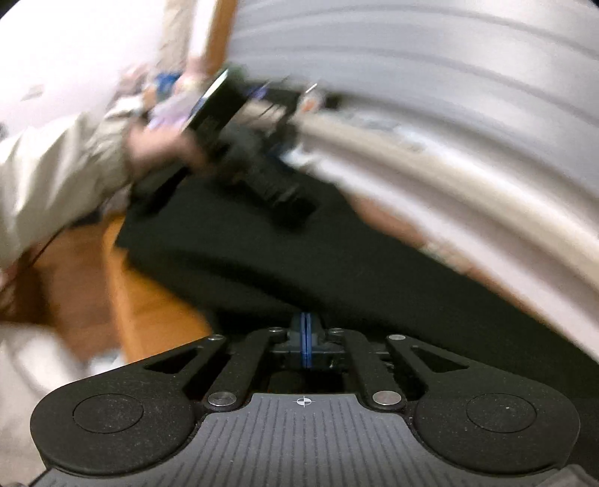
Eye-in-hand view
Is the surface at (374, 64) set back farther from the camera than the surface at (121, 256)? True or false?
True.

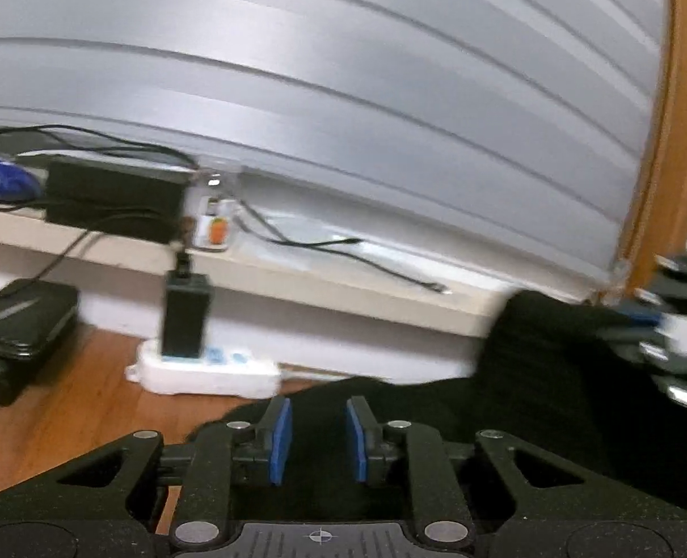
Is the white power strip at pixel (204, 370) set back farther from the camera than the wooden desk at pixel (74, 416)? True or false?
True.

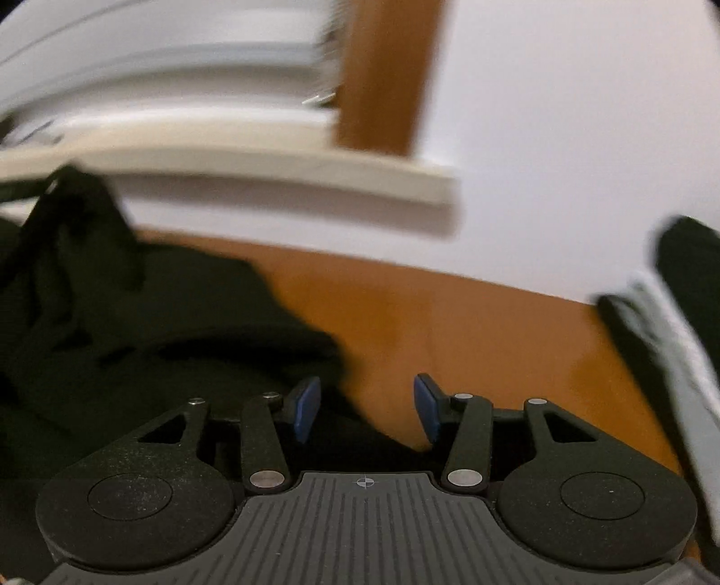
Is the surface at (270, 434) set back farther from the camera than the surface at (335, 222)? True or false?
False.

